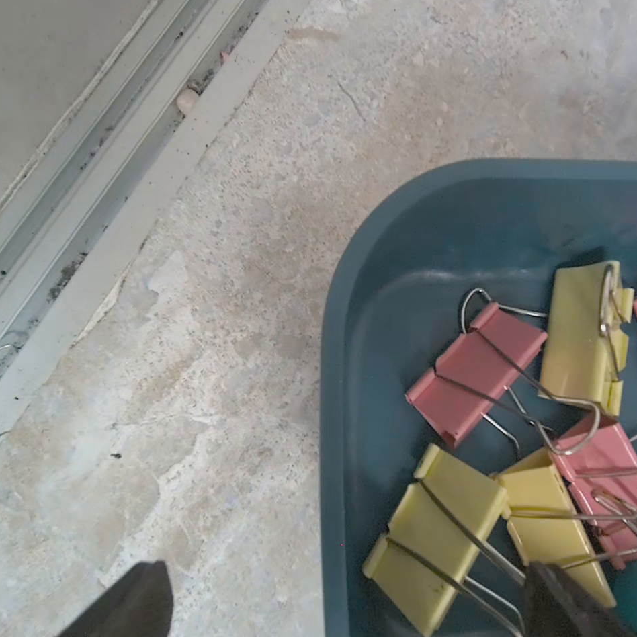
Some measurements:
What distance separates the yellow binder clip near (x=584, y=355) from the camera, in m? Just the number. 0.169
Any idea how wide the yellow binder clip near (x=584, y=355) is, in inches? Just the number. 1.2
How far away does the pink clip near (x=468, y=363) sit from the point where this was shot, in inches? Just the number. 6.8
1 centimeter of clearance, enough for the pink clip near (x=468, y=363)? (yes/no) No
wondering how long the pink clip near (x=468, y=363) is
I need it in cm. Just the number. 5.2
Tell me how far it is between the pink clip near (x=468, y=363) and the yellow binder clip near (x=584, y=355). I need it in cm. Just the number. 4.3
